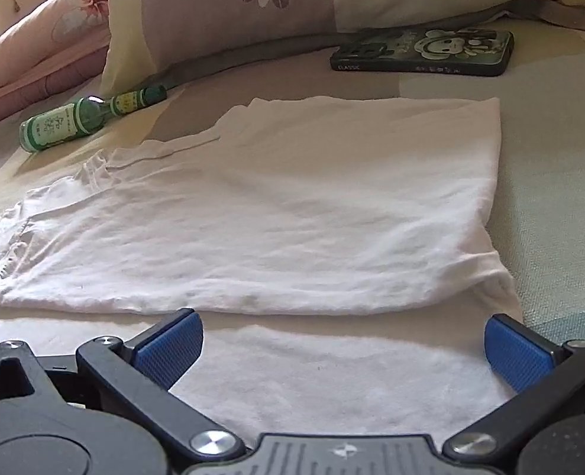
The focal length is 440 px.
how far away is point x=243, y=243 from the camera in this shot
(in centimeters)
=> approx. 22.9 cm
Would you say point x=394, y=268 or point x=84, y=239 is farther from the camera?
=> point x=84, y=239
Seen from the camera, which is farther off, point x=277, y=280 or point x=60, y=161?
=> point x=60, y=161
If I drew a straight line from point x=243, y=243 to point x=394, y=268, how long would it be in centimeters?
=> approx. 8.6 cm
